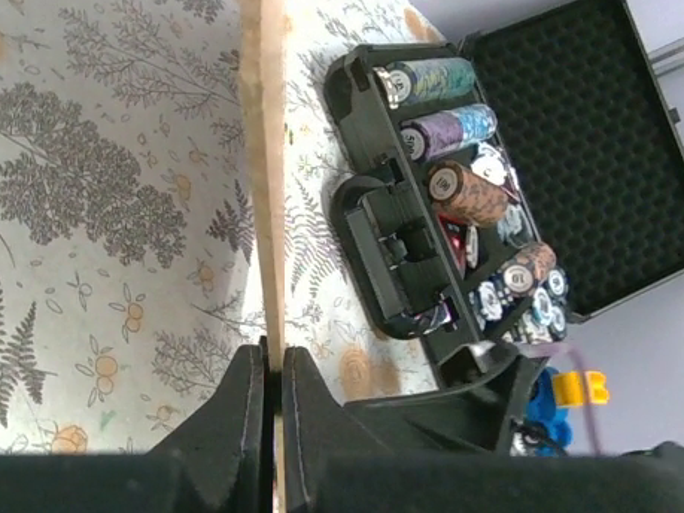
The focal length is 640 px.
Question: Can you tell how far the spot at (640, 17) is from the camera in mm? Roughly is fine.
Answer: approximately 814 mm

Question: Can you tell how far the spot at (97, 90) is from the camera in mm? Roughly is fine.
Answer: approximately 368 mm

Question: Can you tell how far the spot at (32, 66) is from the camera in mm? Roughly is fine.
Answer: approximately 337 mm

Question: Can you tell how far the spot at (628, 346) is from the camera in mm? Roughly is fine.
Answer: approximately 800 mm

Question: Can you tell how far the spot at (197, 425) is from the camera in mm? Roughly is fine.
Answer: approximately 92 mm

